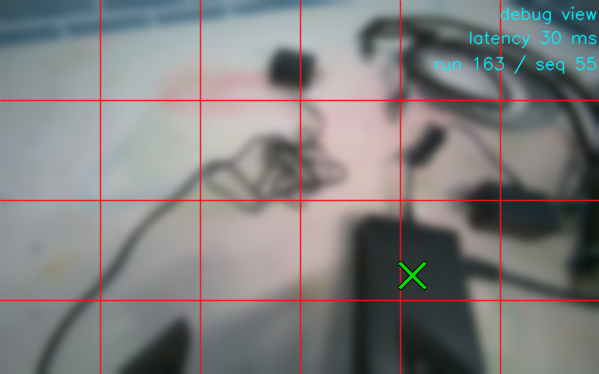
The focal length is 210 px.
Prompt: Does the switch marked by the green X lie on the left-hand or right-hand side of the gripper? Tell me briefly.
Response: From what I can see, right.

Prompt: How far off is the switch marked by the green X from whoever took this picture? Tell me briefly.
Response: 13.6 cm, roughly.

